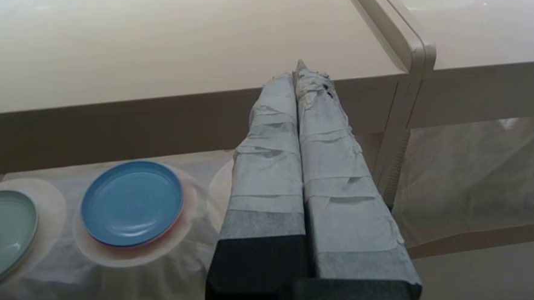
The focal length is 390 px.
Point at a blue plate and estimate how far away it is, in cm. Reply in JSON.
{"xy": [133, 198], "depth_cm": 78.3}
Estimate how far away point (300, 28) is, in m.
0.497
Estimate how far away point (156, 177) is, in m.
0.813
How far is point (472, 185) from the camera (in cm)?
79.0
